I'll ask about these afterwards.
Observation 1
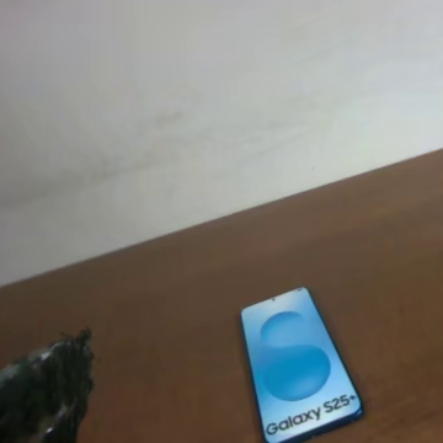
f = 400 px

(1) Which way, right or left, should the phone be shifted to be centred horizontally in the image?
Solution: left
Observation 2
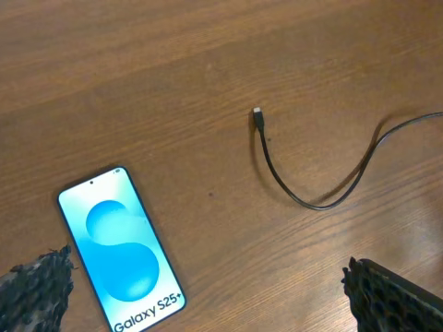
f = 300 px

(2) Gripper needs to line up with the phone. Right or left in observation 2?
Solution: left
